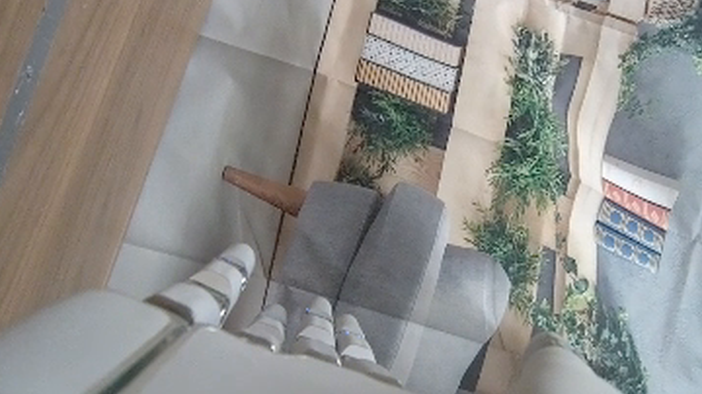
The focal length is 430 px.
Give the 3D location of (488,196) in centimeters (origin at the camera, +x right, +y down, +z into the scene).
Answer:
(18.5, 0.0, 56.5)

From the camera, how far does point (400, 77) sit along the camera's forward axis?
58.0 cm

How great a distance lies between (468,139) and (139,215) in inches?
16.35

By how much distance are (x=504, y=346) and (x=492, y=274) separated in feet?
0.295

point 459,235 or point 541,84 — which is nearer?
point 459,235

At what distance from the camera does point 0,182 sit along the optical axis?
27.7 cm

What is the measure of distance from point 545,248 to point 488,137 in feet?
0.527

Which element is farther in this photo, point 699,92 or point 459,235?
point 699,92

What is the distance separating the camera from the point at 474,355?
0.541 metres

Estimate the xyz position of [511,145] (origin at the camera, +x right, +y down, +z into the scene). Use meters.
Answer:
(0.222, -0.064, 0.584)

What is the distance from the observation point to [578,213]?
59.8 cm

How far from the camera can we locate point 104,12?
338 mm

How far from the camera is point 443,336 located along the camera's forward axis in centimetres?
54.5

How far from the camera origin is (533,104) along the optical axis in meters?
0.608

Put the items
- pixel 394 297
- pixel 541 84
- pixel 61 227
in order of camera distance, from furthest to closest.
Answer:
pixel 541 84 > pixel 394 297 > pixel 61 227

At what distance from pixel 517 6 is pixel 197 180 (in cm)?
50.1

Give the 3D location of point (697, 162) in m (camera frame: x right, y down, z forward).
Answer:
(0.554, -0.051, 0.647)

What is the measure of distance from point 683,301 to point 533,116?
39.4cm

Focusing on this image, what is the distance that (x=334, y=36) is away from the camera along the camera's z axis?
576mm

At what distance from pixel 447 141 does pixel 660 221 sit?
1.294 ft

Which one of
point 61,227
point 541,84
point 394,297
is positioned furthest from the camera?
point 541,84

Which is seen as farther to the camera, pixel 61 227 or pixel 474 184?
pixel 474 184

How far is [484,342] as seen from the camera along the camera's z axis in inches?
21.16
